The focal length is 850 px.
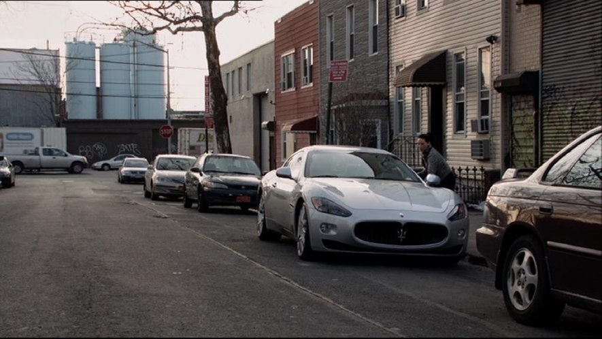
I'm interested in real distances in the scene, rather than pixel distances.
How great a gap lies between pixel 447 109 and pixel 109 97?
185 ft

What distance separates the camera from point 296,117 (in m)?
35.8

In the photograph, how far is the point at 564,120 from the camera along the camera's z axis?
1691 cm

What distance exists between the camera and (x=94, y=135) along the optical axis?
75.8m

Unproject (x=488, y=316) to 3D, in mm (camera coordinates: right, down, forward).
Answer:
(1645, 1295, 7473)

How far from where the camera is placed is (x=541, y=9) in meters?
17.6

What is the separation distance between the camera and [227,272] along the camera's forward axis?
389 inches

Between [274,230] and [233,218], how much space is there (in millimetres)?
6291

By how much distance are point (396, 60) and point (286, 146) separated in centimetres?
1290

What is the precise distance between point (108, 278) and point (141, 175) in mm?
33344

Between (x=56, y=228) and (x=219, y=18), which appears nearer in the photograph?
(x=56, y=228)

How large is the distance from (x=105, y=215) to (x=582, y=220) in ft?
46.4

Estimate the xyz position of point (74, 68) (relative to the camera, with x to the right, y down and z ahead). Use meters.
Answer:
(-17.41, -7.76, 65.31)

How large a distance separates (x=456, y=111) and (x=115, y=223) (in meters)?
9.72

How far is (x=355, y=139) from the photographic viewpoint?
22.0m

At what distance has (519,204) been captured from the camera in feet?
24.0

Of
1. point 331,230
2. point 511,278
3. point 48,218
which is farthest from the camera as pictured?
point 48,218

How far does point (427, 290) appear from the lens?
8.98 meters

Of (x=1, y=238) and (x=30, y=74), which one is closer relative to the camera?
(x=1, y=238)

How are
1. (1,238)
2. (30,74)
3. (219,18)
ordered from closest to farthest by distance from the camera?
1. (1,238)
2. (219,18)
3. (30,74)

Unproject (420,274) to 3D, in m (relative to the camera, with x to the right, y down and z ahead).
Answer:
(1.43, 1.26, 10.22)

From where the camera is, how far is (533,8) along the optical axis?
1797cm

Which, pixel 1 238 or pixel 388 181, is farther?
pixel 1 238
